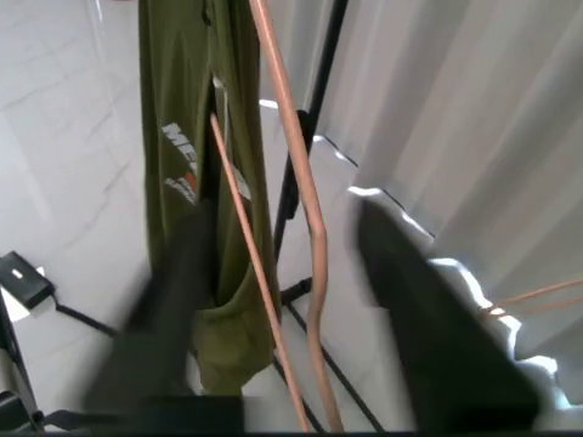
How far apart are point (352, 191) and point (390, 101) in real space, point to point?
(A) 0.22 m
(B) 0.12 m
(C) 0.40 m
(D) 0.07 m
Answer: (C) 0.40 m
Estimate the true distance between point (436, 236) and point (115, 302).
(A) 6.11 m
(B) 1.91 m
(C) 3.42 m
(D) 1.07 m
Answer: (D) 1.07 m
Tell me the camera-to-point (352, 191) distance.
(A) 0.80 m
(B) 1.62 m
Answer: (B) 1.62 m
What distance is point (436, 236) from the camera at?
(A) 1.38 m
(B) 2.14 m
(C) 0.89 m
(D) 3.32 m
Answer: (A) 1.38 m
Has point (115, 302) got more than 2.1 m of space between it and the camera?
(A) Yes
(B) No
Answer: (B) No
